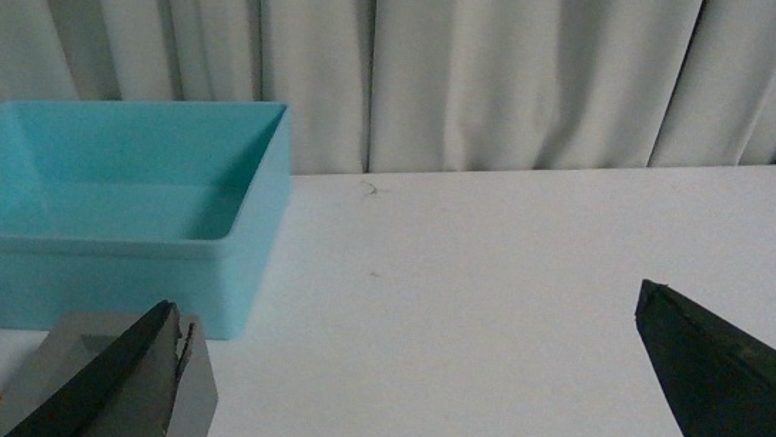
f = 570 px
Query: How far does the hand need to go straight ahead to be even with the square-hole cube located at (191, 414)?
Result: 15.3 centimeters
Query: Tell me if the square-hole cube located at (191, 414) is further right than the fingers.
Result: No
